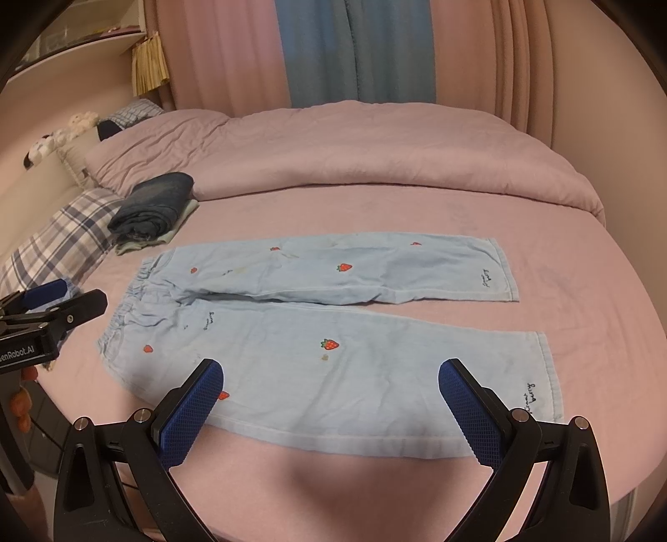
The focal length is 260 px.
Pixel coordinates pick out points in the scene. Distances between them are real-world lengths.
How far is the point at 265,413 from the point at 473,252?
32.8 cm

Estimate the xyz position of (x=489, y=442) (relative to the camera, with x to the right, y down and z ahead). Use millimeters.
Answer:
(50, 51, 61)

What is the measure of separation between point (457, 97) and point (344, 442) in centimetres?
127.3

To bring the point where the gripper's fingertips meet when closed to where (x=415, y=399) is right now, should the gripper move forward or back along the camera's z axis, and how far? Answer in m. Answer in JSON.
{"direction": "forward", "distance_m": 0.072}

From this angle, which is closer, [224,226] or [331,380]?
[331,380]

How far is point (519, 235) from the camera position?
33.6 cm

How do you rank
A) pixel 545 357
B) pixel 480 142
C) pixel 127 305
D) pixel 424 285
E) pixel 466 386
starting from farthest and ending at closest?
pixel 480 142 → pixel 127 305 → pixel 424 285 → pixel 545 357 → pixel 466 386

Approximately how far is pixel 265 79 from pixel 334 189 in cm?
91.6

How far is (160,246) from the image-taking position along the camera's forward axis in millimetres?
475

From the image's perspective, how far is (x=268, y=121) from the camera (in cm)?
84.6

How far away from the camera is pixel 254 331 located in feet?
0.916

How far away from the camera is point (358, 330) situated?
260 millimetres

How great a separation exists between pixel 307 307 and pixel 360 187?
1.042 feet

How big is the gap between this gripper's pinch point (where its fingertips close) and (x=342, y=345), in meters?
0.126

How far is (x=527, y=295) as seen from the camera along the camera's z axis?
0.839 feet

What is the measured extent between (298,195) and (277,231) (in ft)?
0.423

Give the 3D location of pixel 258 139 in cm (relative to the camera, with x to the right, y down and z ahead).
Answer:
(-24.3, -47.3, 72.0)

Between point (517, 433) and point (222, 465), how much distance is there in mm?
228

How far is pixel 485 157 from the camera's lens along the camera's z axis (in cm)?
42.7

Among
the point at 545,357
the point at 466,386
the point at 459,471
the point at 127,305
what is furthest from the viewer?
the point at 127,305

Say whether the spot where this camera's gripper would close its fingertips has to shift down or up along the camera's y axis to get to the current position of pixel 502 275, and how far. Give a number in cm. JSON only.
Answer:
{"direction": "up", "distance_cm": 4.9}

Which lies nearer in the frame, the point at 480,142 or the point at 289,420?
the point at 289,420

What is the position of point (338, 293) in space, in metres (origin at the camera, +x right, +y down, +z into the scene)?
(0.006, 0.010, 0.303)

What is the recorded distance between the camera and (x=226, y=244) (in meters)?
0.424

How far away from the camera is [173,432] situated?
0.195 ft

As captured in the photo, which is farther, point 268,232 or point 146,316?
point 268,232

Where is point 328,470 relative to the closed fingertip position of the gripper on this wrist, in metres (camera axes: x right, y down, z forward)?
(-0.005, 0.112, 0.039)
